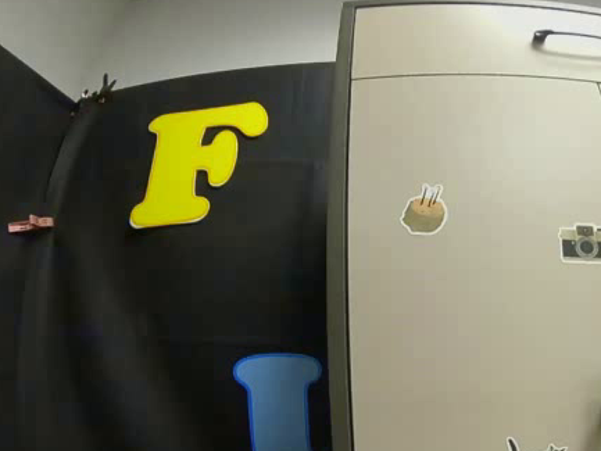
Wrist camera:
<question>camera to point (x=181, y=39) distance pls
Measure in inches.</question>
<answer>Close to 42.7 inches.</answer>
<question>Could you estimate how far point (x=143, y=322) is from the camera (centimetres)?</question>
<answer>The camera is 77.9 centimetres from point (x=143, y=322).</answer>
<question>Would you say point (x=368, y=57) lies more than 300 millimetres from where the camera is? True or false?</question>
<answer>True.</answer>
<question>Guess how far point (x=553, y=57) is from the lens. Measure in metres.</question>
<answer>Close to 0.387 metres.</answer>
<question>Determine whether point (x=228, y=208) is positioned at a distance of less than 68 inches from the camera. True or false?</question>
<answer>True.</answer>
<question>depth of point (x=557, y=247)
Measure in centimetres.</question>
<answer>31.6 centimetres.</answer>
